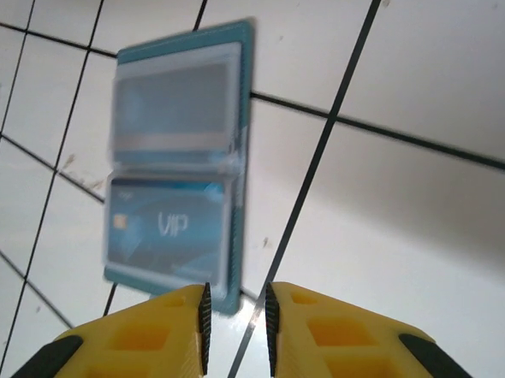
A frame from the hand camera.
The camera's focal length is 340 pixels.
The straight-line distance between the gripper tips and the blue credit card at pixel column 165, row 226 is 10.8 cm.
The forward offset of the card holder at pixel column 178, row 143 from the gripper's fingertips along the gripper's pointing direction is 12.2 cm.
Compared with the jaws, the card holder at pixel column 178, row 143 is off to the left.
